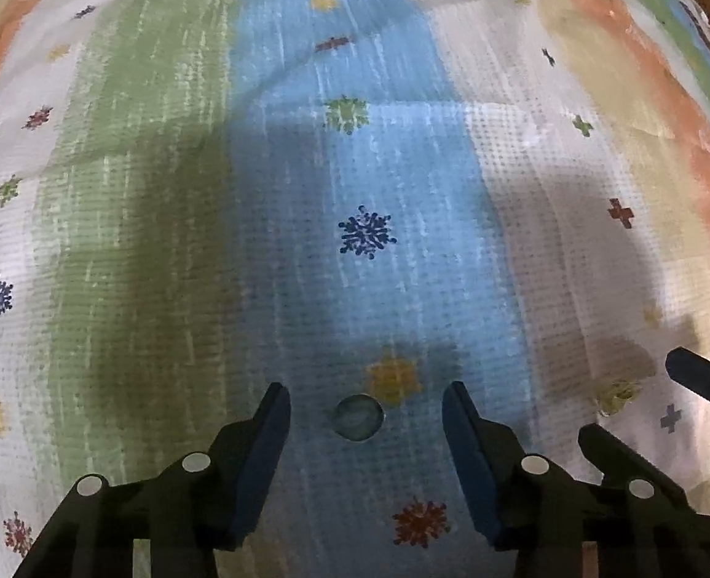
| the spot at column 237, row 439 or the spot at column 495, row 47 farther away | The spot at column 495, row 47 |
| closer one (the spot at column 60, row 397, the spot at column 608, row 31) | The spot at column 60, row 397 |
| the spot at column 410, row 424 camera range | 13.3cm |
